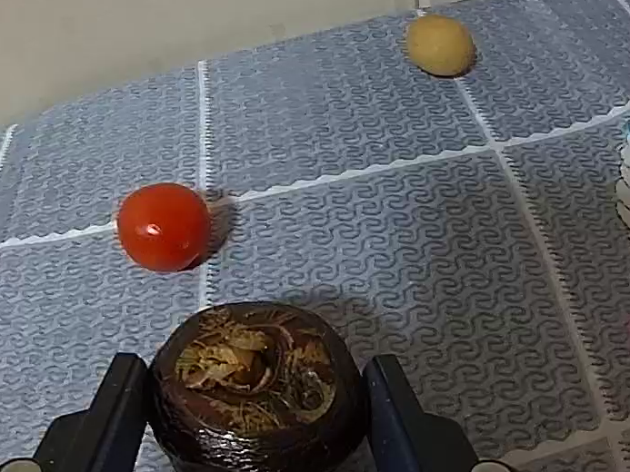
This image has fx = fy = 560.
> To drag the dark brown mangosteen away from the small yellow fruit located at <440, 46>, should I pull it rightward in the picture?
no
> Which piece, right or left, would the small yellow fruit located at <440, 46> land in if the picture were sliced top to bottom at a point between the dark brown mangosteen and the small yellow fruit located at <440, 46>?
right
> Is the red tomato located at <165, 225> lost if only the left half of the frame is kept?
no
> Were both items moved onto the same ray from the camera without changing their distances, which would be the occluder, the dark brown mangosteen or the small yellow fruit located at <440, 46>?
the dark brown mangosteen
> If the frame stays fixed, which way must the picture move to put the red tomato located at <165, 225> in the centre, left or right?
right
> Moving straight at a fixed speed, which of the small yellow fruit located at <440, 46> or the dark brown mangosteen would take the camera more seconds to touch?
the small yellow fruit
